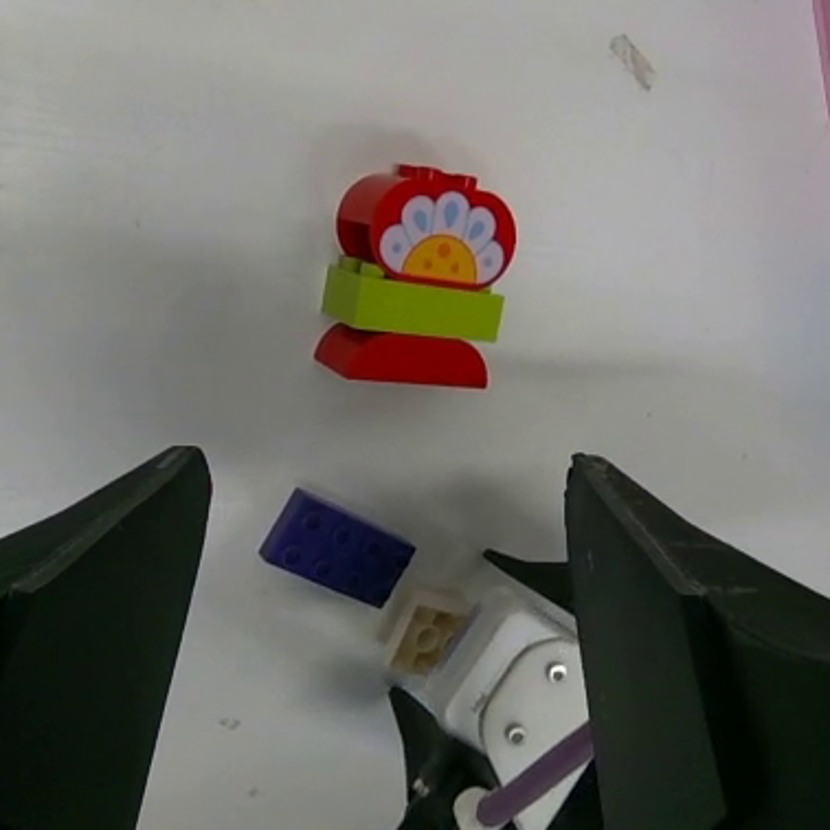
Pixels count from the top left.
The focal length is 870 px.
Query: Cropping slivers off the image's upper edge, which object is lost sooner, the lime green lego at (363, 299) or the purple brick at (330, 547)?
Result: the lime green lego
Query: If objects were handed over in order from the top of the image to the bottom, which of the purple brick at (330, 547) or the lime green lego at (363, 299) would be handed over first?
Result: the lime green lego
